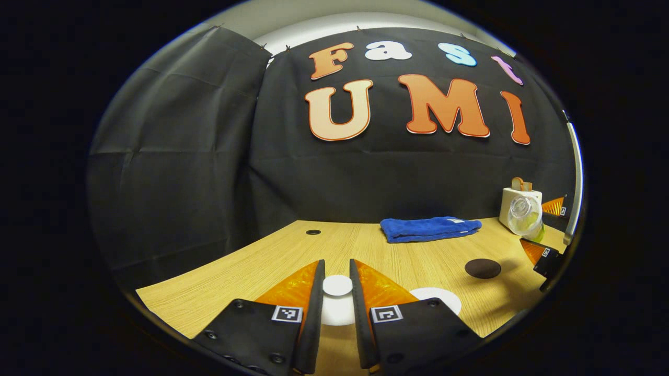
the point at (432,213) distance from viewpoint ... 24in
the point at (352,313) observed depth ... 3in
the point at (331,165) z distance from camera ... 28in
